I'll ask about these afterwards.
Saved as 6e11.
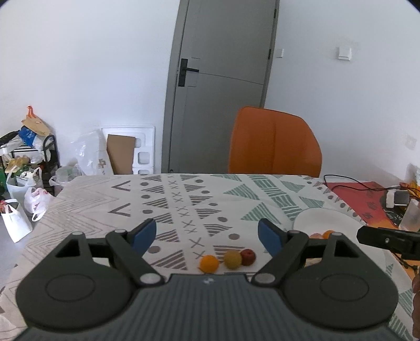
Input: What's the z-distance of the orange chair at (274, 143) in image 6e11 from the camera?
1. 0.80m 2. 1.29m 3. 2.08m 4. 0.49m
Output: 1.
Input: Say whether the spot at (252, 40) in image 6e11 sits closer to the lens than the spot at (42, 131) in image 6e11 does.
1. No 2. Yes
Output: 1.
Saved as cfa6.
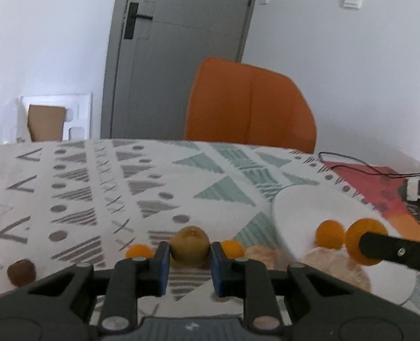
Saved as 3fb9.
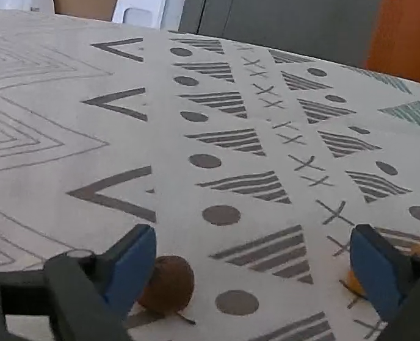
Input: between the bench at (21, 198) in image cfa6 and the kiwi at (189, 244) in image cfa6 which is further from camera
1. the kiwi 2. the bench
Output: 2.
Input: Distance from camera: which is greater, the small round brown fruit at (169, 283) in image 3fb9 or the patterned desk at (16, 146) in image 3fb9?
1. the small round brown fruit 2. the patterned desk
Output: 2.
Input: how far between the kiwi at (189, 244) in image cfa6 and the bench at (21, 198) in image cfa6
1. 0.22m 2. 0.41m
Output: 1.
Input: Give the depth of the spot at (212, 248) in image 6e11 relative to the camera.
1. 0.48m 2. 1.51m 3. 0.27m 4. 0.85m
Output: 3.
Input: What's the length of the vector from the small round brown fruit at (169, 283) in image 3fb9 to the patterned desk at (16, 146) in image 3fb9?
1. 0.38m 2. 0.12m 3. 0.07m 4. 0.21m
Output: 2.
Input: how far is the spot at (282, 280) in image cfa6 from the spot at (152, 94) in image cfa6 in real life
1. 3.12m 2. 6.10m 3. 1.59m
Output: 3.
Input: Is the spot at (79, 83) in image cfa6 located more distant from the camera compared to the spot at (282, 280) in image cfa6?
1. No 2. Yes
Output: 2.
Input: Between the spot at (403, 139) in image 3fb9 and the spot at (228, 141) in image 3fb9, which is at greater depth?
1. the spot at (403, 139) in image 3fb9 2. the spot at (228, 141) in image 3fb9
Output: 1.
